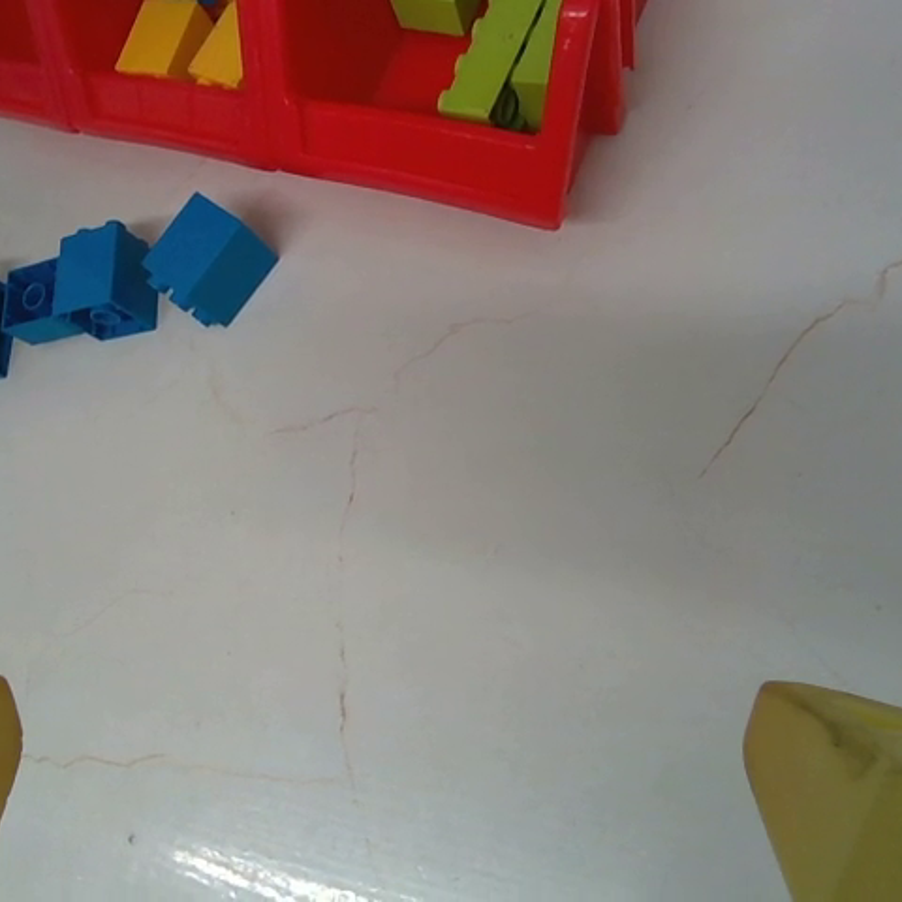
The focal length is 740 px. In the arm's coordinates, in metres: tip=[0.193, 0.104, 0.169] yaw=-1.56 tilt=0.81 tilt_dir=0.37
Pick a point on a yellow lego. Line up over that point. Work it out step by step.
Yellow lego: at (170, 32)
Spot straight below the gripper: (552, 686)
Error right in the picture ≈ -0.148 m
Error up in the picture ≈ 0.280 m
Picture right, in the arm's axes = (cos(yaw), sin(yaw)) = (cos(-1.56), sin(-1.56)) = (0.011, -1.000)
Picture up, in the arm's axes = (-sin(yaw), cos(yaw)) = (1.000, 0.011)
Move = error right * picture right + error up * picture up = -0.148 * (0.011, -1.000) + 0.280 * (1.000, 0.011) = (0.278, 0.151) m
Goal = tip + move = (0.193, 0.104) + (0.278, 0.151) = (0.471, 0.255) m
Distance to move = sqrt(0.278^2 + 0.151^2) = 0.316 m
Lined up already (within 0.02 m)? 0.316 >= 0.02, so no
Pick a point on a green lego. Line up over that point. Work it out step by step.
Green lego: at (482, 94)
Spot straight below the gripper: (552, 686)
Error right in the picture ≈ -0.007 m
Error up in the picture ≈ 0.202 m
Picture right, in the arm's axes = (cos(yaw), sin(yaw)) = (cos(-1.56), sin(-1.56)) = (0.011, -1.000)
Picture up, in the arm's axes = (-sin(yaw), cos(yaw)) = (1.000, 0.011)
Move = error right * picture right + error up * picture up = -0.007 * (0.011, -1.000) + 0.202 * (1.000, 0.011) = (0.202, 0.009) m
Goal = tip + move = (0.193, 0.104) + (0.202, 0.009) = (0.395, 0.113) m
Distance to move = sqrt(0.202^2 + 0.009^2) = 0.202 m
Lined up already (within 0.02 m)? 0.202 >= 0.02, so no
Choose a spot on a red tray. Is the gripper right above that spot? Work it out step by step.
Red tray: at (335, 98)
Spot straight below the gripper: (552, 686)
Error right in the picture ≈ -0.068 m
Error up in the picture ≈ 0.223 m
Picture right, in the arm's axes = (cos(yaw), sin(yaw)) = (cos(-1.56), sin(-1.56)) = (0.011, -1.000)
Picture up, in the arm's axes = (-sin(yaw), cos(yaw)) = (1.000, 0.011)
Move = error right * picture right + error up * picture up = -0.068 * (0.011, -1.000) + 0.223 * (1.000, 0.011) = (0.222, 0.070) m
Goal = tip + move = (0.193, 0.104) + (0.222, 0.070) = (0.415, 0.174) m
Distance to move = sqrt(0.222^2 + 0.070^2) = 0.233 m
Lined up (within 0.02 m)? 0.233 >= 0.02, so no
